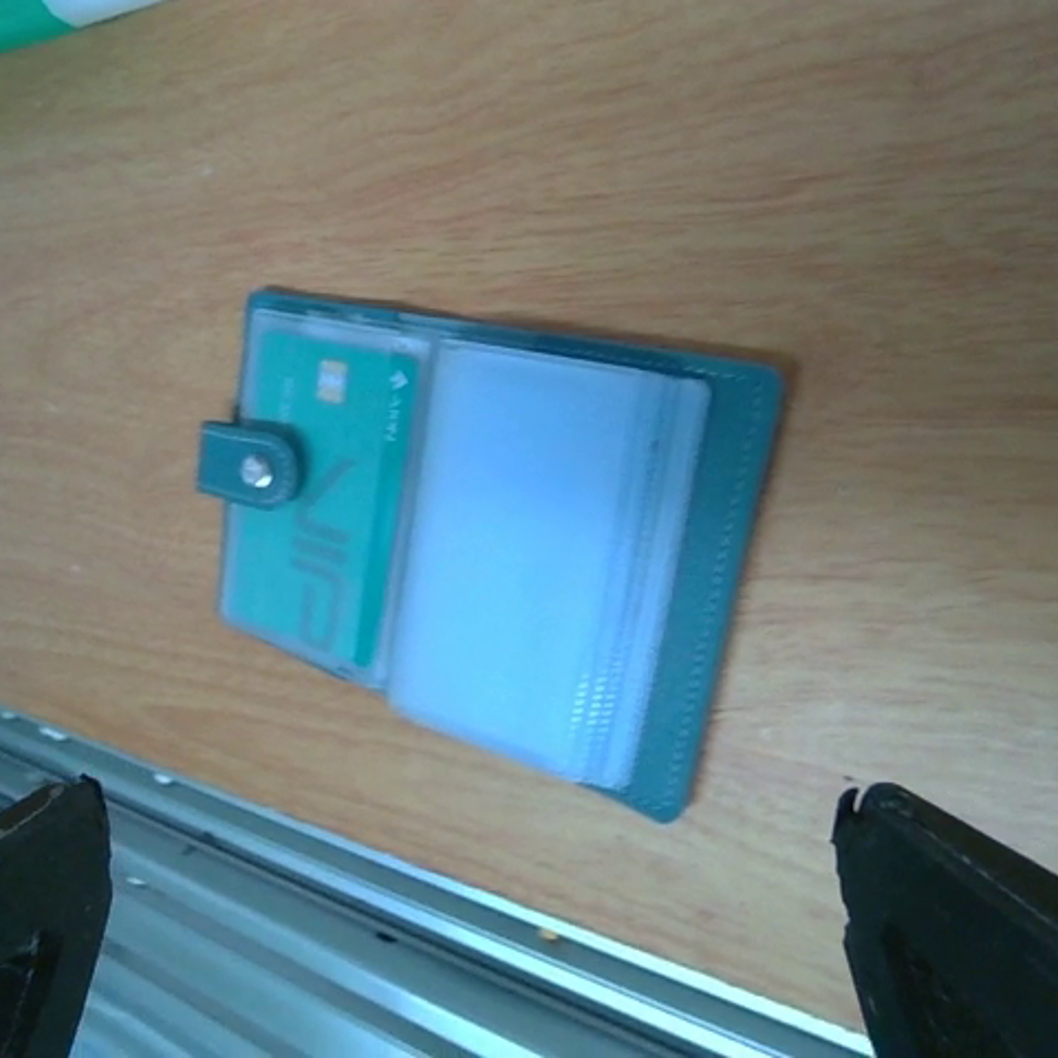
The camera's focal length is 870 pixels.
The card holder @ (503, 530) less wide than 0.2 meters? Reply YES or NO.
YES
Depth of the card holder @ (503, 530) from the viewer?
I'd say 20.7 centimeters.
